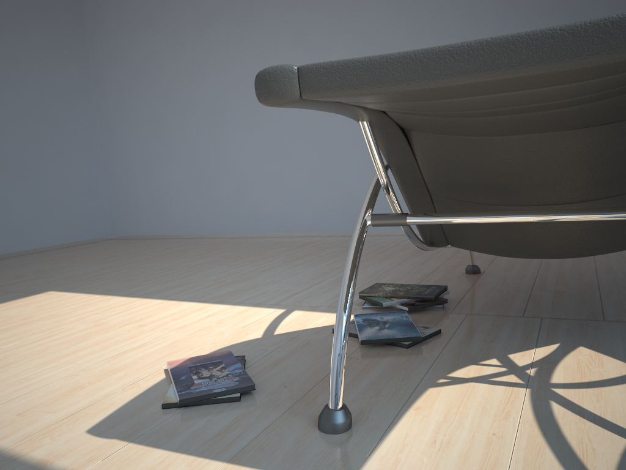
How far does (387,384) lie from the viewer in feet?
4.51

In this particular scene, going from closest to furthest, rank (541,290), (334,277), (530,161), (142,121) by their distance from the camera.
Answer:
(530,161)
(541,290)
(334,277)
(142,121)

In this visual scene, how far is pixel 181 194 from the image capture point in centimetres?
537

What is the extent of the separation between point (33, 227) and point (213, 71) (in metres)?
2.21

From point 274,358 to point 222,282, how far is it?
135 cm

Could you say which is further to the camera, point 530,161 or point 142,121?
point 142,121

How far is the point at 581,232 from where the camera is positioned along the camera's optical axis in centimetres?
142

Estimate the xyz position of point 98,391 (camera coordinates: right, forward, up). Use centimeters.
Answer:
(-58, 146, -42)

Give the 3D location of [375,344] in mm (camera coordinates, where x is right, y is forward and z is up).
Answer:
(197, 1702, -343)

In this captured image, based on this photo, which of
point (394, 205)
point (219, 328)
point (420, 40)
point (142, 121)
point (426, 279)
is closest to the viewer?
point (394, 205)

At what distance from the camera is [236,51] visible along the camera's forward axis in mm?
4893

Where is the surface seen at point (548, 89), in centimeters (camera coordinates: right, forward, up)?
(31, 72, 19)

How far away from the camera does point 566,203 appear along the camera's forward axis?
1342mm

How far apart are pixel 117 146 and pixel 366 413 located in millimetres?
5116

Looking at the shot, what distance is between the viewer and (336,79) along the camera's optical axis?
70cm

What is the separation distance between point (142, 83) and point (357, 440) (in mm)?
5046

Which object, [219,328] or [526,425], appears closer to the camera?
[526,425]

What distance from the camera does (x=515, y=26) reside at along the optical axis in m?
3.87

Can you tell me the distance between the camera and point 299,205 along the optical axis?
481 centimetres

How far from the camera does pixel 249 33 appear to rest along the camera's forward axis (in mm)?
4810

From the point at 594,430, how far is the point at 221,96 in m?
4.51

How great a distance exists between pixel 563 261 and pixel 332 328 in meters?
1.56

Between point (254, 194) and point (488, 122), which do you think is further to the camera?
point (254, 194)
